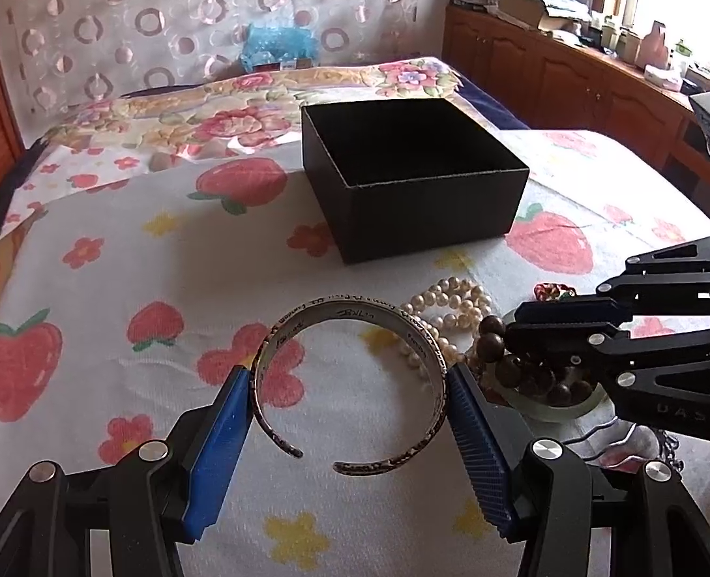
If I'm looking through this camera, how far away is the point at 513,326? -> It's roughly 179 millimeters from the lens.
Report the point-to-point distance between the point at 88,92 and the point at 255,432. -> The distance is about 2146 millimeters.
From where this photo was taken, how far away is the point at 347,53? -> The point at 347,53 sits about 1871 millimeters away.
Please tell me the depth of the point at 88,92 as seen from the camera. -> Roughly 1519 millimeters.
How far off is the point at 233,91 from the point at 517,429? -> Roughly 1343 millimeters.
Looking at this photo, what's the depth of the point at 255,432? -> Estimated at 171 millimeters.
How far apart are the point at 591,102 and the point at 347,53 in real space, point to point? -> Roughly 1266 millimeters.
